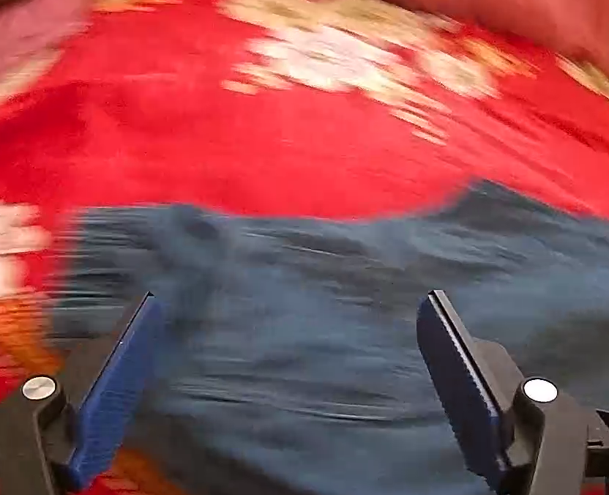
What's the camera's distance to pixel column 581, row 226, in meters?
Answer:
0.334
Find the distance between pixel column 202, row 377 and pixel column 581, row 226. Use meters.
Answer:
0.328
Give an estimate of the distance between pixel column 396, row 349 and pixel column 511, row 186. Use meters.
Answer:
0.224
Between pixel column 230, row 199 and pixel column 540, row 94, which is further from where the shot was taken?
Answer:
pixel column 540, row 94
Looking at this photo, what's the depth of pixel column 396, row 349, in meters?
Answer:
0.234
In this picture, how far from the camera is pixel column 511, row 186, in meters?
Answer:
0.375
